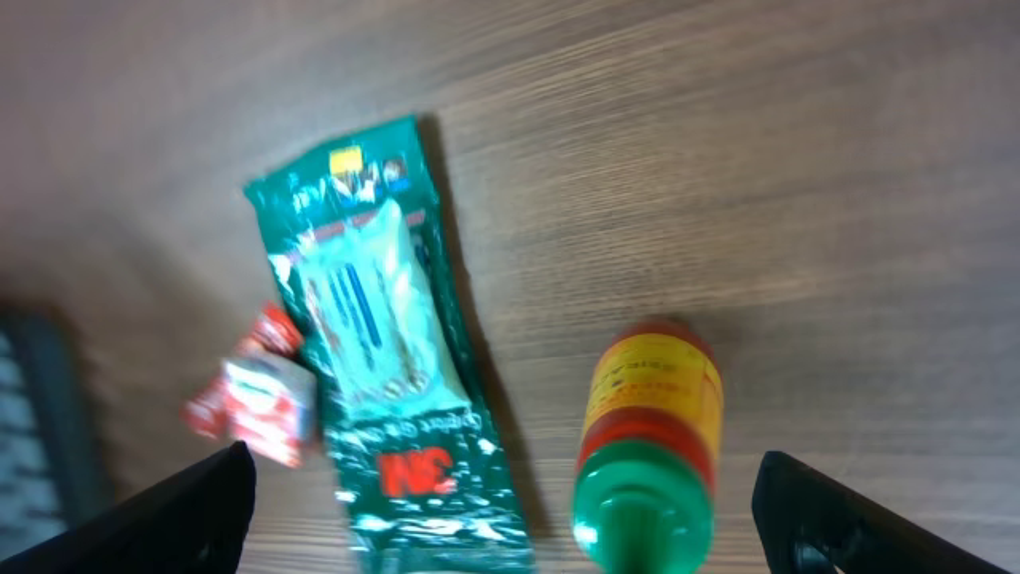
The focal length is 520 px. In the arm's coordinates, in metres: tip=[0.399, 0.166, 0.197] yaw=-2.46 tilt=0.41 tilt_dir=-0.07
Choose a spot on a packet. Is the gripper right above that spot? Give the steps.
Packet: pixel (416, 452)
Where the gripper would land: (620, 296)
Error right in the image ~ -0.122 m
Error up in the image ~ -0.107 m
Image right, in the arm's axes = (cos(yaw), sin(yaw)) = (cos(-2.46), sin(-2.46)) = (-0.777, -0.630)
Image up, in the arm's axes = (-sin(yaw), cos(yaw)) = (0.630, -0.777)
Move = error right * image right + error up * image up = -0.122 * (-0.777, -0.630) + (-0.107) * (0.630, -0.777) = (0.027, 0.160) m
Goal = tip + move = (0.399, 0.166) + (0.027, 0.160) = (0.426, 0.326) m
Distance to move = sqrt(0.027**2 + 0.160**2) = 0.162 m
Lined up (within 0.02 m)? 0.162 >= 0.02, so no
